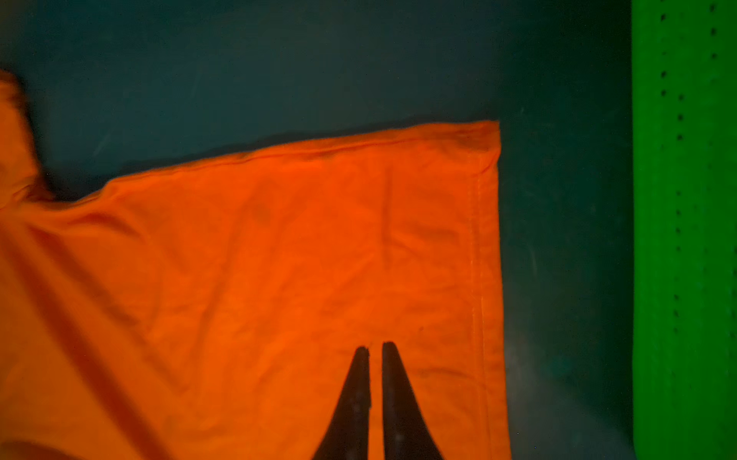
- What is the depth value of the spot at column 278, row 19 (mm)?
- 163 mm.
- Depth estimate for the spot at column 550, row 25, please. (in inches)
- 5.5 in.
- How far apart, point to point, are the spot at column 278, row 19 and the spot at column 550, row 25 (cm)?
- 15.9 cm.
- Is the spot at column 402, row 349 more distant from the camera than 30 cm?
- No.
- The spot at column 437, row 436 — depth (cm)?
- 19.3 cm.
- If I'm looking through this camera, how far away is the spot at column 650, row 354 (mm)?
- 153 mm.
